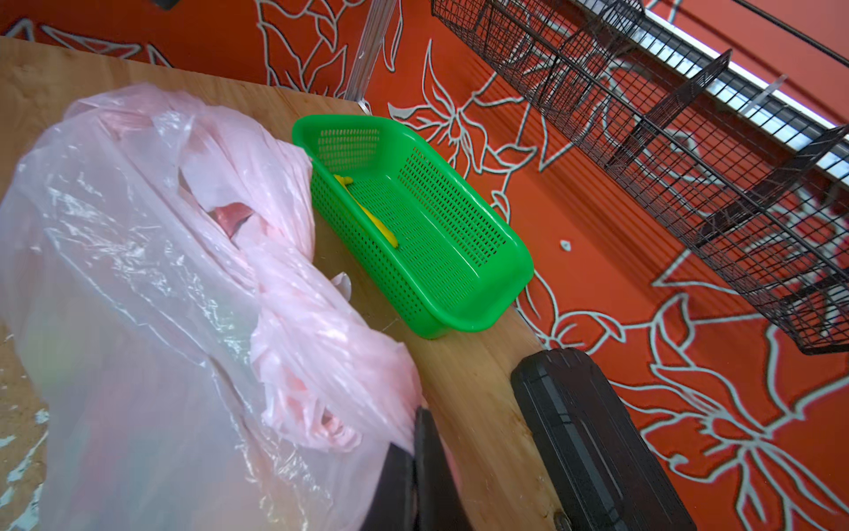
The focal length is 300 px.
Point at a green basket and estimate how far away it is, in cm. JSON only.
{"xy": [458, 270], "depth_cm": 53.0}
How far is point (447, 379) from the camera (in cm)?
39.0
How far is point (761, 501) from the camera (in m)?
0.388
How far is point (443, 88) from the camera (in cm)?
62.0
